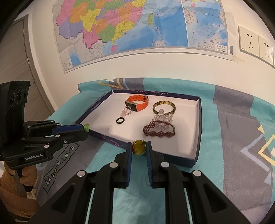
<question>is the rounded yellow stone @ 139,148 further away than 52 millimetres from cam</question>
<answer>Yes</answer>
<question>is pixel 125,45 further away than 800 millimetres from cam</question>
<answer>No</answer>
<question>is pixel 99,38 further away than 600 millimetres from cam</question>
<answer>No</answer>
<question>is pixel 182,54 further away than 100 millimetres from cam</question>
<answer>Yes</answer>
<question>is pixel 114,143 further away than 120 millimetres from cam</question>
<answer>Yes</answer>
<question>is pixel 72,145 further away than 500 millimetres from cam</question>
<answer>No</answer>
